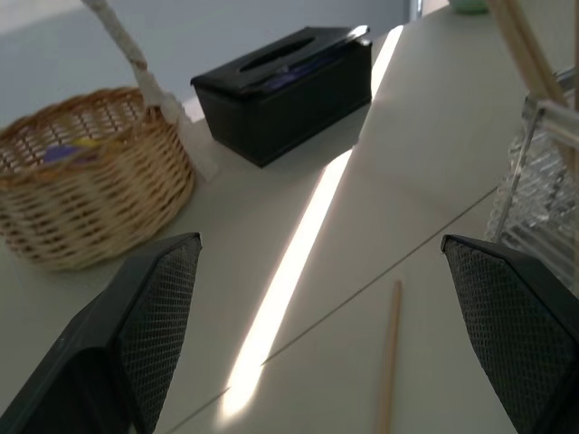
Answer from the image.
- Please report the distance between the lens and the tissue box at x=286, y=90. Use a full sentence.
- Measured from the camera, the tissue box at x=286, y=90 is 40.5 centimeters away.
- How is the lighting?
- Dim, with a bright sunlit streak
- Find the depth of the wicker basket at x=81, y=180. Use a full sentence.
- In this image, the depth of the wicker basket at x=81, y=180 is roughly 30.7 centimeters.
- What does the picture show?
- A gripper's two dark fingers over a pale tabletop with a wicker basket, a black box, a thin wooden stick and a clear holder with more sticks.
- How far off is the loose chopstick at x=389, y=352 from whoever took this picture? Use a full sentence.
- The camera's distance to the loose chopstick at x=389, y=352 comes out to 23.7 centimeters.
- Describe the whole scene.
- A pale table is seen at a tilt, with a woven basket on the left and a black box with a slot in its top behind it. A thin wooden stick lies on the table between the dark gripper fingers, and a clear holder with more sticks stands on the right. A narrow strip of bright light runs across the tabletop.
